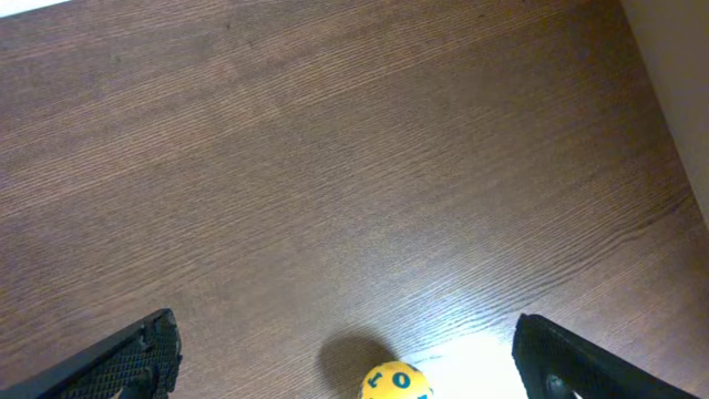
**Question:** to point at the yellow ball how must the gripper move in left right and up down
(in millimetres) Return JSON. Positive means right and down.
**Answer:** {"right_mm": 36, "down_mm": 192}

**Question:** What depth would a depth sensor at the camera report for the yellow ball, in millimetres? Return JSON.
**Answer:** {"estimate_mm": 299}

